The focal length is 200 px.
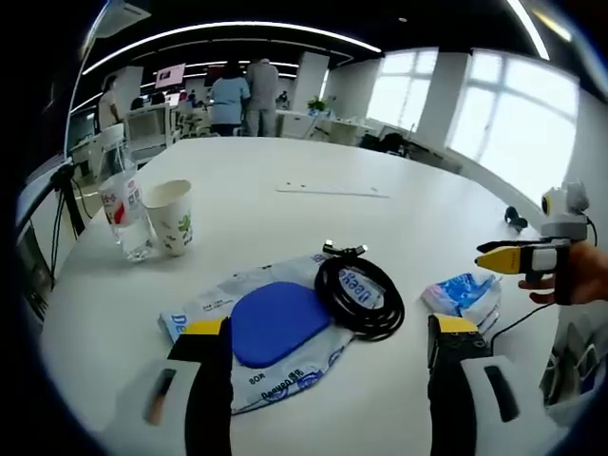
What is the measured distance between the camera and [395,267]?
286 millimetres

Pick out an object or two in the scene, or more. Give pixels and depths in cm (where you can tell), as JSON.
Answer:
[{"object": "white table", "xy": [285, 218], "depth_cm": 33.3}, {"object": "coiled black cable", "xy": [359, 296]}]

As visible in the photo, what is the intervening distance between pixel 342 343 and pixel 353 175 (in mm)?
512

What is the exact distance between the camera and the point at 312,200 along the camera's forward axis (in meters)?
0.402

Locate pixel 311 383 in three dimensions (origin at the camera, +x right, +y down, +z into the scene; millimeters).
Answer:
(-11, 124, 135)

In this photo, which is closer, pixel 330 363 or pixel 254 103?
pixel 330 363

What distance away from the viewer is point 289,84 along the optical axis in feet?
14.845

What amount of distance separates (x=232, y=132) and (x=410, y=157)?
2.420 metres

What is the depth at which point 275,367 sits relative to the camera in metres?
0.141

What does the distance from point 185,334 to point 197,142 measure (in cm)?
87.9

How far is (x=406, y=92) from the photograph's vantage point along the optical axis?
8.955 feet

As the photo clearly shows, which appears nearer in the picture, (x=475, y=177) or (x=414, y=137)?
(x=475, y=177)

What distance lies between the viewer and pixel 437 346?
0.237 ft

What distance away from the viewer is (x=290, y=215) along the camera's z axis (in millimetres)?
346

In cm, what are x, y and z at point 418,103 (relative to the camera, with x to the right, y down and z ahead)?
(156.7, -218.5, 255.6)

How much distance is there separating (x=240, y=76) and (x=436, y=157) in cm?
261.2

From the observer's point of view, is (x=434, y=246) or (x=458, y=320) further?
(x=434, y=246)

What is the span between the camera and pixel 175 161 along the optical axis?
0.470 m
